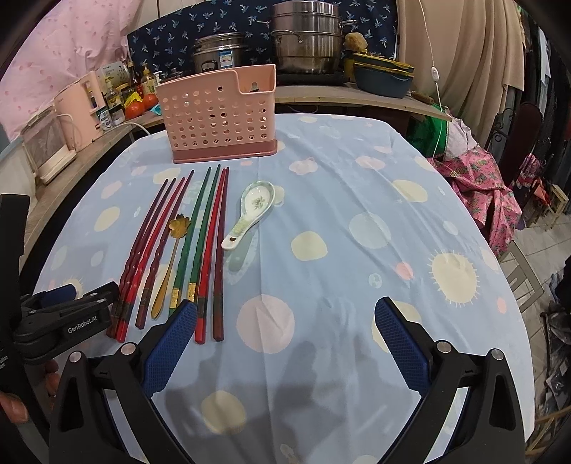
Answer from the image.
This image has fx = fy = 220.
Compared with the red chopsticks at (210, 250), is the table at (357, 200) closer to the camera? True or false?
false
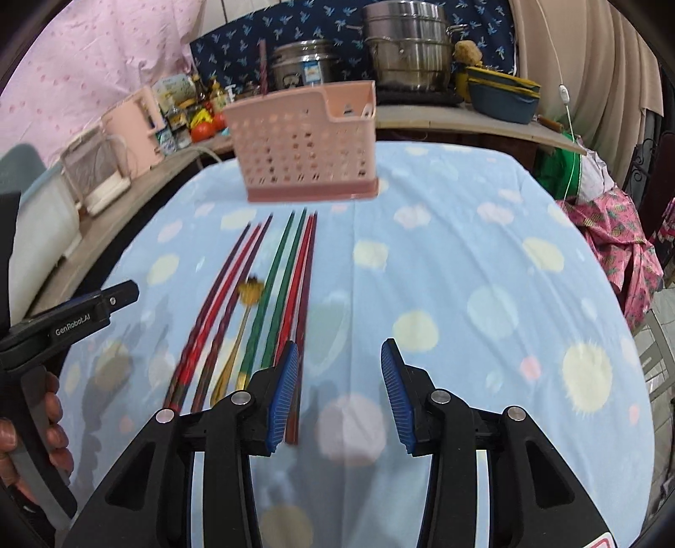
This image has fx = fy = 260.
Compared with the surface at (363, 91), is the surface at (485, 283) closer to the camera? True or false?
true
